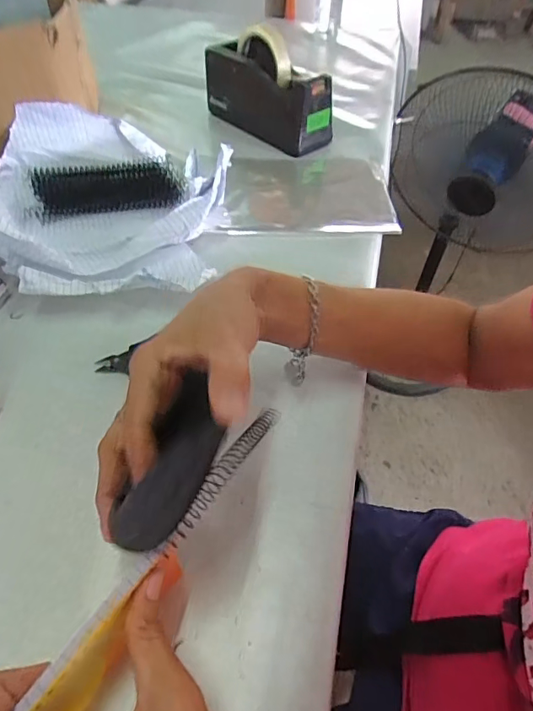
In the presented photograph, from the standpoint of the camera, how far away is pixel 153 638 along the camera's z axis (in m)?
0.226

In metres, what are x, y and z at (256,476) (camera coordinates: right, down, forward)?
(-0.007, 0.088, 0.343)

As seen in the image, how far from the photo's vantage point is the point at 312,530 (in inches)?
12.71

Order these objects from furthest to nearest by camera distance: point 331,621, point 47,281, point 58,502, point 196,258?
point 196,258, point 47,281, point 58,502, point 331,621

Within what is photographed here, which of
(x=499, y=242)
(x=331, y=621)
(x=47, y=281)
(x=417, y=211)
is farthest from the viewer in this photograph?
(x=417, y=211)

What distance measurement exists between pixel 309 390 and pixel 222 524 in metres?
0.127

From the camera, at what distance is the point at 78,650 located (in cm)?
20.8

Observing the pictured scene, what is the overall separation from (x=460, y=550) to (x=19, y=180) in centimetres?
61.9

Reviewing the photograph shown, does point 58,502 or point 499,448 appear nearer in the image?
point 58,502

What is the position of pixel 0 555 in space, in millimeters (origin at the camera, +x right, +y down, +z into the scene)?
(-177, 133, 313)

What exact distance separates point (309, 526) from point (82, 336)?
0.259 m

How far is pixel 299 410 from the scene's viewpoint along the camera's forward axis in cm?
37.6

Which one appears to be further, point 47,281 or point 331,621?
point 47,281

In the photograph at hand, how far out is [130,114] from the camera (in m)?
0.735

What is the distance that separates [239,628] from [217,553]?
1.84 inches

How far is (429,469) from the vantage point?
120.1 centimetres

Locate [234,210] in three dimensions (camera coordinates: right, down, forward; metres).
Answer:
(-0.037, -0.170, 0.554)

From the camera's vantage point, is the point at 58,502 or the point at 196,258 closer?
the point at 58,502

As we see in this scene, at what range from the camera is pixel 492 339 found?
0.369m

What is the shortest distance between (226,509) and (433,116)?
31.47 inches

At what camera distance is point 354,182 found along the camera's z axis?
24.00 inches

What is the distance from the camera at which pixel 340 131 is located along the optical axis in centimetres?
68.8

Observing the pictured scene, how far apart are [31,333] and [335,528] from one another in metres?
0.315
